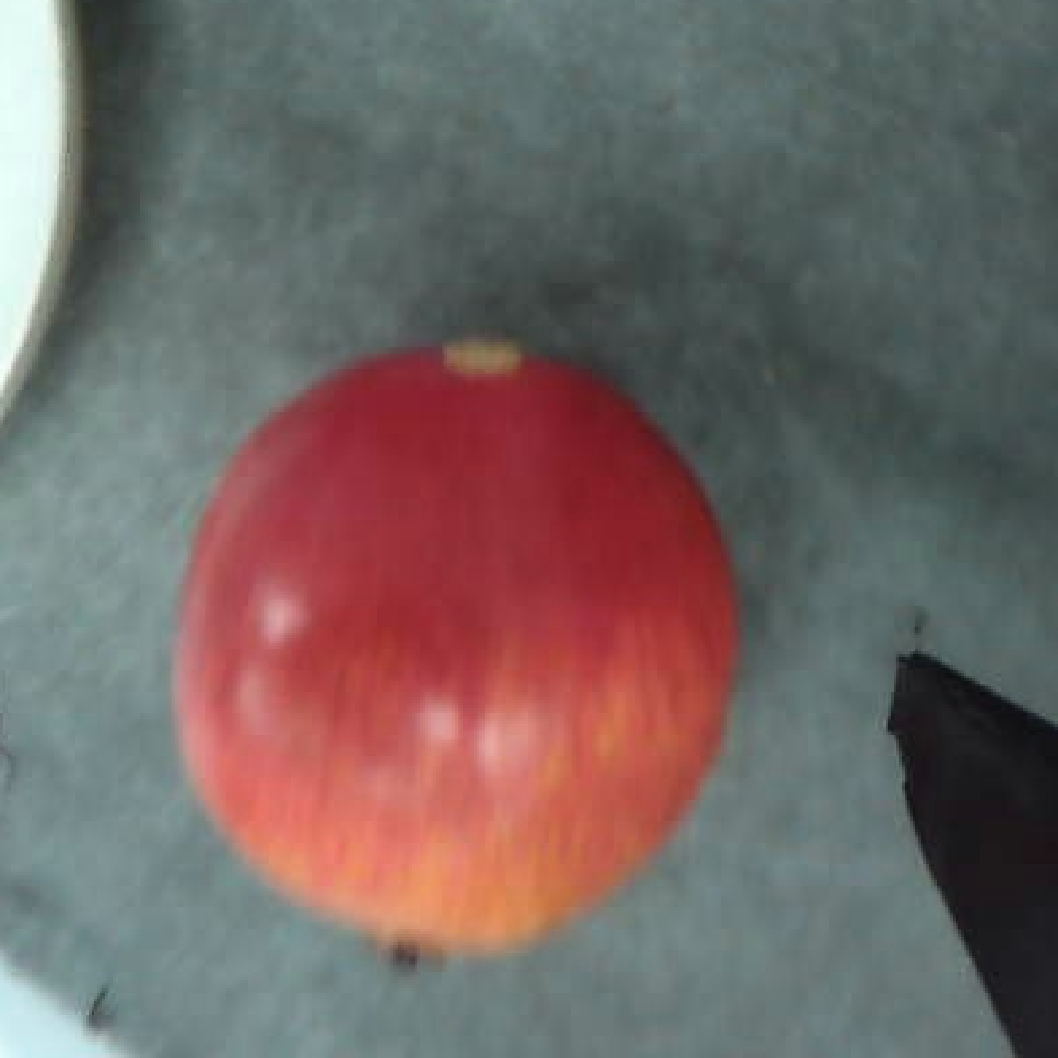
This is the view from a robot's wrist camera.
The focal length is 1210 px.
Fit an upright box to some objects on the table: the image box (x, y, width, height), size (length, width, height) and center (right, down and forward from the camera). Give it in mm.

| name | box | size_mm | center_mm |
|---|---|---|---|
| red apple | [175, 342, 563, 611] | [70, 69, 75] | [-6, 10, 176] |

